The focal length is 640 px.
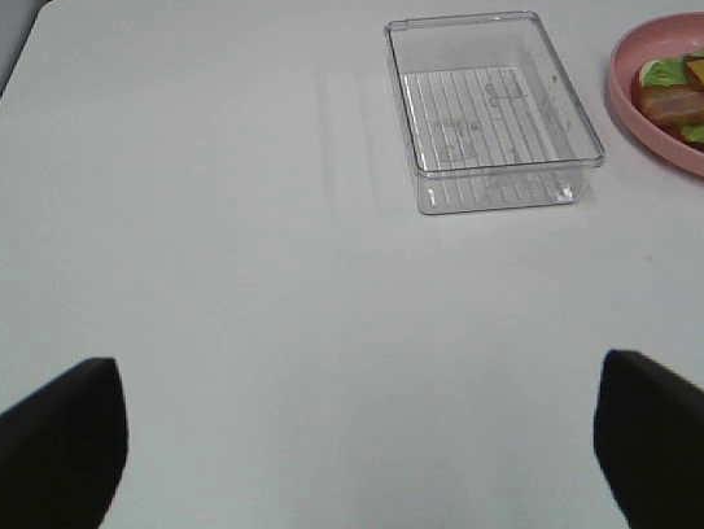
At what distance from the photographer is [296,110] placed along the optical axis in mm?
549

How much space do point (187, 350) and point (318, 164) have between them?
0.606 ft

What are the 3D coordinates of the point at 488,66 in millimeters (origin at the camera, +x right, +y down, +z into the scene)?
(126, -183, 583)

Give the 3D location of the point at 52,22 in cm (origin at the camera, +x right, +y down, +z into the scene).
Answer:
(-29.9, -24.2, 63.8)

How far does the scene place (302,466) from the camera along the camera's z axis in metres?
0.36

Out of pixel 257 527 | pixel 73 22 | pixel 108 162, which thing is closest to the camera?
pixel 257 527

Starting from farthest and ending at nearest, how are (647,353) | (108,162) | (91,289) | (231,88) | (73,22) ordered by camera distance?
(73,22)
(231,88)
(108,162)
(91,289)
(647,353)

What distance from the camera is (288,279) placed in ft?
1.45

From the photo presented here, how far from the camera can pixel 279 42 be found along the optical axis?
2.005 ft

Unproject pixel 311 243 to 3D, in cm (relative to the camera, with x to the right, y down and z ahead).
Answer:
(-2.9, -1.5, 46.0)

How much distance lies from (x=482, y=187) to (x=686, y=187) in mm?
164

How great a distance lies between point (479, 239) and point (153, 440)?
0.25 metres

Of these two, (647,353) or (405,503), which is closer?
(405,503)

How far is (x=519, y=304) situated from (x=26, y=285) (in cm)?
33.2

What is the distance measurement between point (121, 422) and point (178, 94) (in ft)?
1.62

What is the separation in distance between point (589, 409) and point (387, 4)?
456 mm

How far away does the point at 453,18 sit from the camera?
542mm

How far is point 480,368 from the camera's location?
1.303ft

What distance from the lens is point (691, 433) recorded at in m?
0.09

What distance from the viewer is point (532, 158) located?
20.03 inches

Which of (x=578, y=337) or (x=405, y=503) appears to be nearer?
(x=405, y=503)

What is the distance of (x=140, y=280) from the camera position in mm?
443
